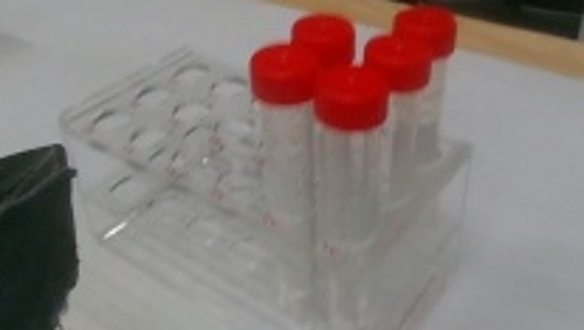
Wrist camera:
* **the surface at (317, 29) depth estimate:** 19.2 cm.
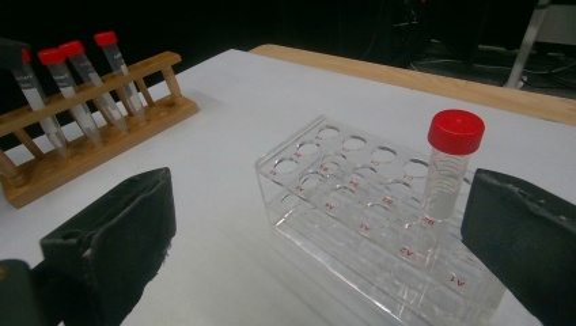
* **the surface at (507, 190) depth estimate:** 7.2 cm.
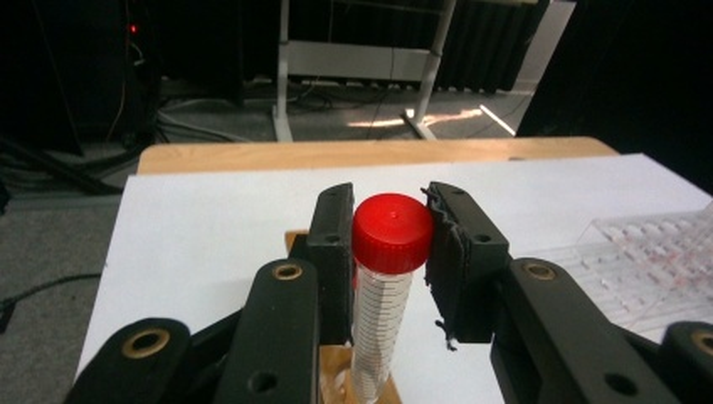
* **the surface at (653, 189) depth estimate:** 54.9 cm.
